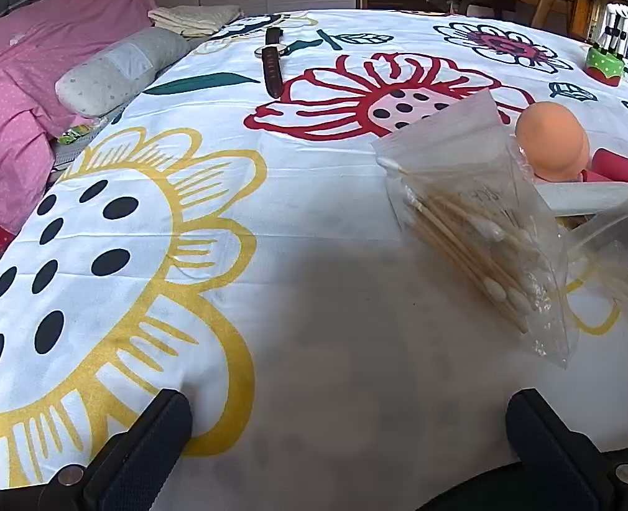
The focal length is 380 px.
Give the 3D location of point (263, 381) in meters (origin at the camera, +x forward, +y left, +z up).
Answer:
(0.116, 0.016, -0.039)

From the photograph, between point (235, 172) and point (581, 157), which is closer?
point (581, 157)

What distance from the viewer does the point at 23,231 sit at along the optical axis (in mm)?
184

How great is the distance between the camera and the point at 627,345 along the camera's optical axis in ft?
0.355

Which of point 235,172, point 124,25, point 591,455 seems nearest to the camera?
point 591,455

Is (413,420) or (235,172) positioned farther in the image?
(235,172)

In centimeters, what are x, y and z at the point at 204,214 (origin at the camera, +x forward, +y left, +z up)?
(17.3, 5.1, 1.9)

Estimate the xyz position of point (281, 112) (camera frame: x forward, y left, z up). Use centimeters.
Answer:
(23.4, 2.2, 9.1)

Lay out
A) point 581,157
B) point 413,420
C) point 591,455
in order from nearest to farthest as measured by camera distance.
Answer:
point 591,455 < point 413,420 < point 581,157

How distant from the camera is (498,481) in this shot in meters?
0.087

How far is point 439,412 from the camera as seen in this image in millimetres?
104

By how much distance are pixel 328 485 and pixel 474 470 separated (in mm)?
42

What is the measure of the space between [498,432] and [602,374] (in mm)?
48

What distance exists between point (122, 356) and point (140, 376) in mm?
12

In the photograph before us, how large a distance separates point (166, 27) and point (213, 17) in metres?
0.274

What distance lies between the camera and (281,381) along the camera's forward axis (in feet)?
0.379

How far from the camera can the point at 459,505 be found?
0.276 ft

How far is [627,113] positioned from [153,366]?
39.4 centimetres

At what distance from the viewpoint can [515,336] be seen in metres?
0.118

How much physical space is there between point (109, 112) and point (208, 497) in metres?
1.359

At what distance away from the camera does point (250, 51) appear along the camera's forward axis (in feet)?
1.098

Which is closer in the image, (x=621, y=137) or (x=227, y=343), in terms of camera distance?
(x=227, y=343)

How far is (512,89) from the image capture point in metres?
0.250
